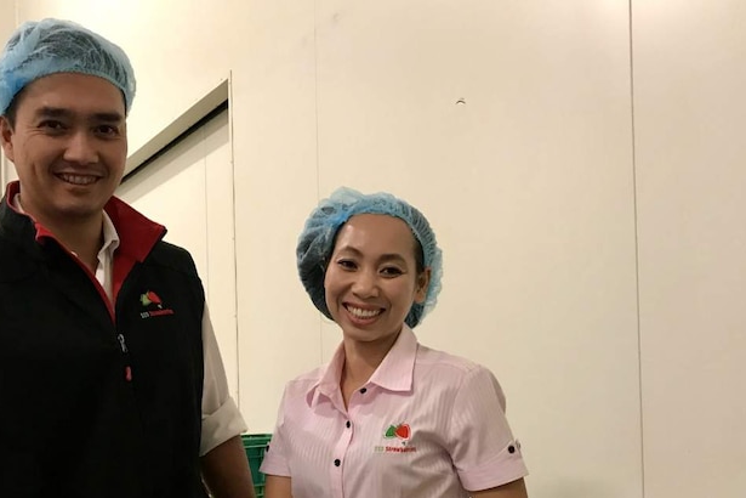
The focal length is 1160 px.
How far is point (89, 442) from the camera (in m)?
1.659
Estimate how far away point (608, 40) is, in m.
2.248
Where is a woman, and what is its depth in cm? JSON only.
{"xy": [385, 422], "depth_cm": 175.1}
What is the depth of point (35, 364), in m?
1.620
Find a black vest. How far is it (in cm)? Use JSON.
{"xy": [77, 433], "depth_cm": 165.7}
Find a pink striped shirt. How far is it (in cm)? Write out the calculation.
Location: (394, 445)
Edge pixels: (261, 467), (508, 428)
Size in pixels = sqrt((508 - 261)**2 + (467 - 428)**2) = 250 px
Real size ~ 37.8 cm
Depth = focal length * real size / size in pixels = 1160 * 37.8 / 250 = 175.4 cm
